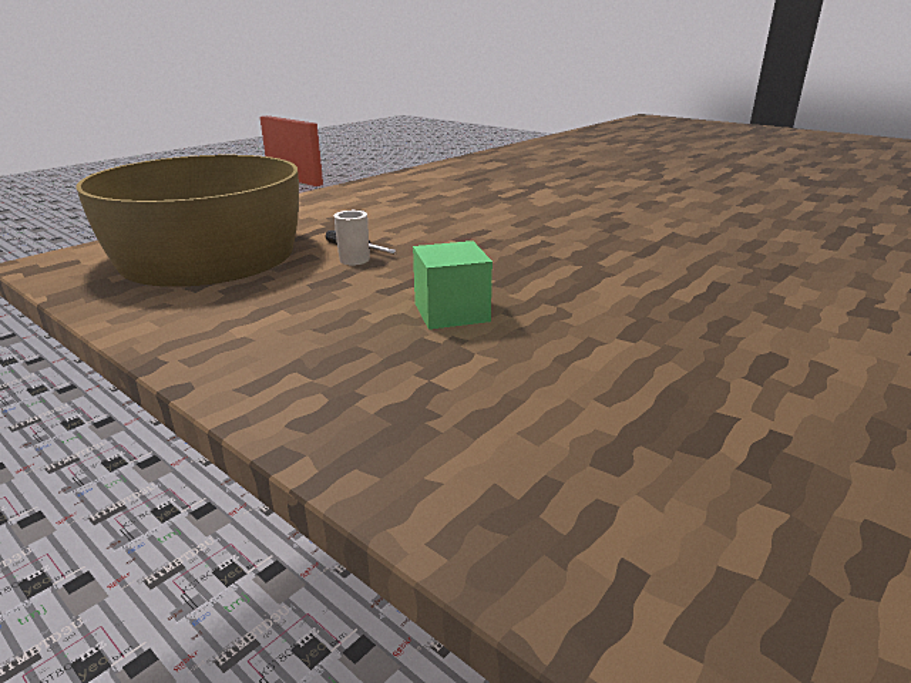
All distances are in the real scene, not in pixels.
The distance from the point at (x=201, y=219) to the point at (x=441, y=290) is 25 cm.
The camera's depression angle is 28 degrees.
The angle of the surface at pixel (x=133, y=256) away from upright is 13 degrees.
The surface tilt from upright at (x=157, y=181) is 6 degrees.
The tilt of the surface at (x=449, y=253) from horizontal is 0 degrees.
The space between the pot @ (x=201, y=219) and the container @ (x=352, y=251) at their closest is 4 cm.
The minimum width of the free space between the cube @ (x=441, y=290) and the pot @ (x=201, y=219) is 17 cm.
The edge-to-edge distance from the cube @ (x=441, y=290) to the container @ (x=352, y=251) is 12 cm.
